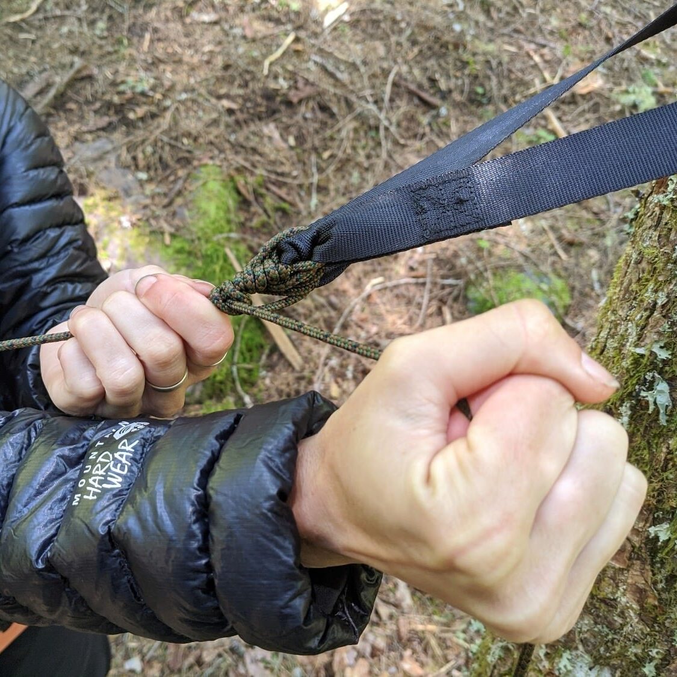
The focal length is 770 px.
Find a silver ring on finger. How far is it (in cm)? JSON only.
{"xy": [168, 386], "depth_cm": 43.1}
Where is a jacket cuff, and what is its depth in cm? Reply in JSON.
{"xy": [275, 541], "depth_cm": 30.8}
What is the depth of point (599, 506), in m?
0.28
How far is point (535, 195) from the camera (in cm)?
33.5
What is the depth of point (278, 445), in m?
0.32
